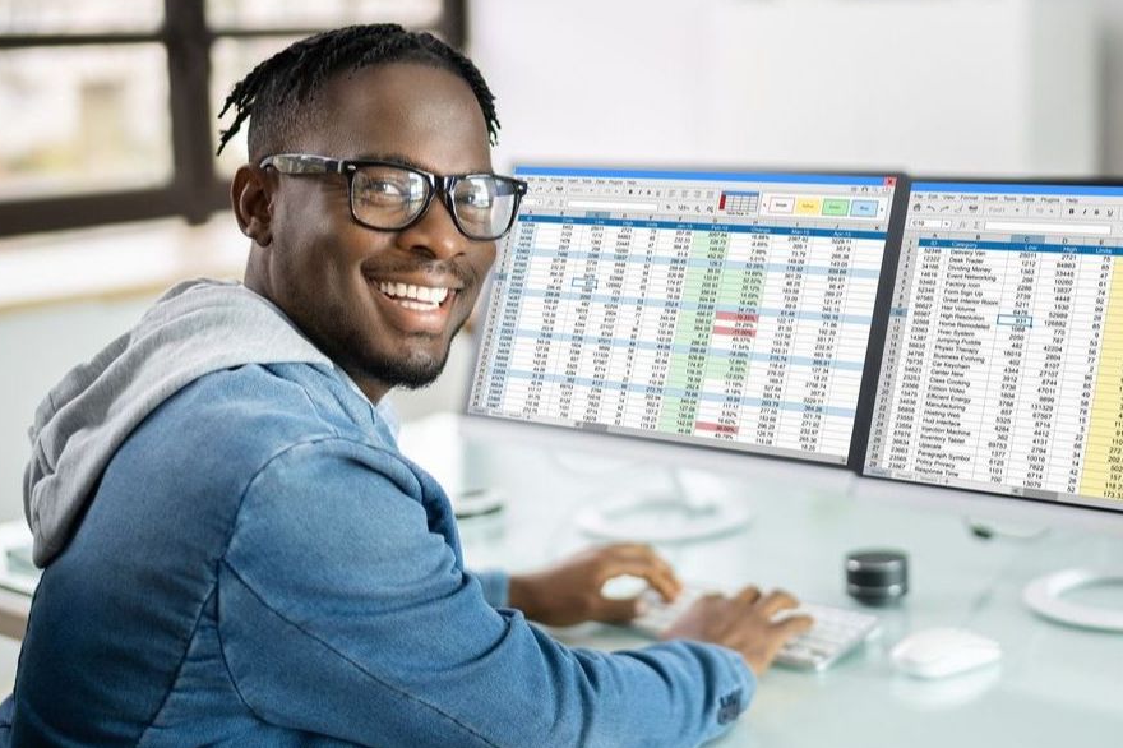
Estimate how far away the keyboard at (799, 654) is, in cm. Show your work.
Endpoints: (639, 606), (868, 640)
Actual size: about 23.5 cm
Size in the image = sqrt((868 - 639)^2 + (640 - 606)^2) = 232 px
Focal length: about 1620 px
Distance from the camera = focal length * actual size / size in the image = 1620 * 23.5 / 232 = 164.1 cm
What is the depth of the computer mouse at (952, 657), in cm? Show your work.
Endpoints: (891, 664), (998, 643)
Actual size: about 10.4 cm
Size in the image = sqrt((998 - 891)^2 + (664 - 643)^2) = 109 px
Distance from the camera = focal length * actual size / size in the image = 1620 * 10.4 / 109 = 154.6 cm
